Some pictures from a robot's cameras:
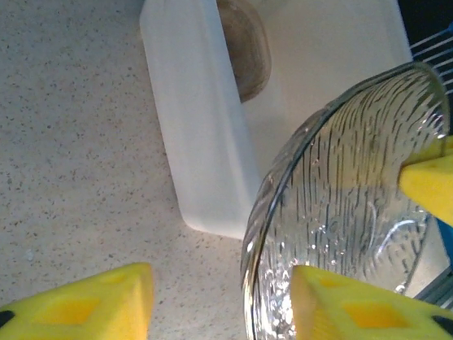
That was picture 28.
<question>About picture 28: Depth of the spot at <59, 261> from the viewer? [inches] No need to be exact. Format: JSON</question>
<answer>{"answer_in": 12}</answer>
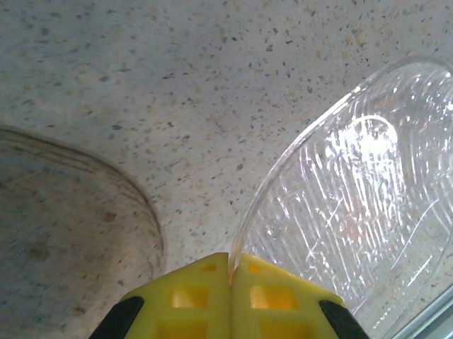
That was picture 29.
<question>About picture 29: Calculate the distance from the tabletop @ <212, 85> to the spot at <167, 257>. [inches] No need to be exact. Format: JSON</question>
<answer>{"answer_in": 4}</answer>
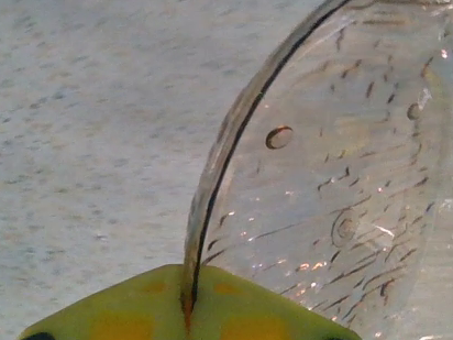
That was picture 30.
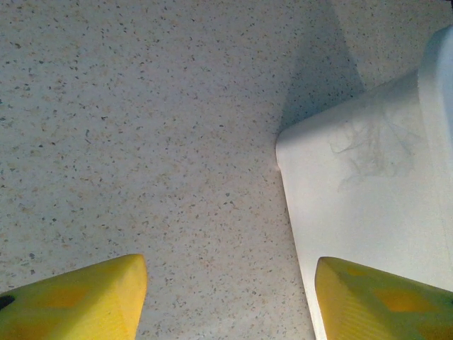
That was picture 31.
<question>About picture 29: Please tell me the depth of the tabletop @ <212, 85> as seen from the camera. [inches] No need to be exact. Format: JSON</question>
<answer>{"answer_in": 6}</answer>
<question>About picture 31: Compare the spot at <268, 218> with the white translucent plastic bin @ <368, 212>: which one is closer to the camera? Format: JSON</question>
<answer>{"answer": "white translucent plastic bin @ <368, 212>"}</answer>
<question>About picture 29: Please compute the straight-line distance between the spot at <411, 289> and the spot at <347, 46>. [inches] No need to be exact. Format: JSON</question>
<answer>{"answer_in": 7}</answer>
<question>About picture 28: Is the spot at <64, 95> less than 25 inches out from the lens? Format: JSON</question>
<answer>{"answer": true}</answer>
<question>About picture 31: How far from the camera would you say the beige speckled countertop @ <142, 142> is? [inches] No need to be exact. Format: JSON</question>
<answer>{"answer_in": 10}</answer>
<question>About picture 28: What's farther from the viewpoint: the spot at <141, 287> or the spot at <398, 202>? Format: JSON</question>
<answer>{"answer": "spot at <398, 202>"}</answer>
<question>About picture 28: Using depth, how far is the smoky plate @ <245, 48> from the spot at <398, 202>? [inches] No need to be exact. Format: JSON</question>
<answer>{"answer_in": 12}</answer>
